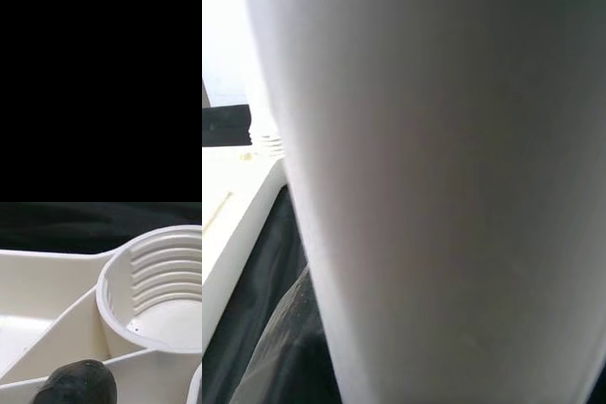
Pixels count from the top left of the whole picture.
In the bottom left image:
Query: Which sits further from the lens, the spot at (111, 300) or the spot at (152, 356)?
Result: the spot at (111, 300)
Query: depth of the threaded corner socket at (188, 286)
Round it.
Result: 0.16 meters
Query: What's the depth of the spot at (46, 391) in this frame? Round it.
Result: 0.08 meters
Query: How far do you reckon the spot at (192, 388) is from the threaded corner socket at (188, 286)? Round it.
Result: 0.07 meters
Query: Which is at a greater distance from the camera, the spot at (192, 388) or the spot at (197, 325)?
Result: the spot at (197, 325)
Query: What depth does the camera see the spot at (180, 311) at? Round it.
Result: 0.16 meters
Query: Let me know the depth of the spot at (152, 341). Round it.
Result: 0.11 meters
